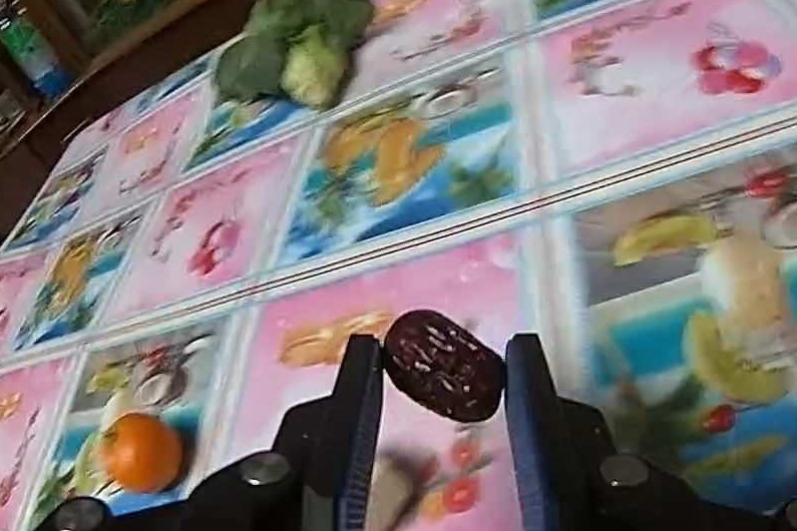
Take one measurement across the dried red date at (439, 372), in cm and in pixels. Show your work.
Physical size ≈ 1.7 cm
Edges: (420, 403), (466, 331)
Size in the image = √((466 - 420)² + (403 - 331)²) = 85 px
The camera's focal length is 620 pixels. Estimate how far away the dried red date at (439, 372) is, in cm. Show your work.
Depth = focal length · physical size / size in the image = 620 · 1.7 / 85 = 12.4 cm
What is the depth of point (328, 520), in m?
0.069
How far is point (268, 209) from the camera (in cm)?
34.4
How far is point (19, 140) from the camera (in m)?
1.339
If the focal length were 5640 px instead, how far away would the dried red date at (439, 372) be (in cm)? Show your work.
Depth = focal length · physical size / size in the image = 5640 · 1.7 / 85 = 112.8 cm
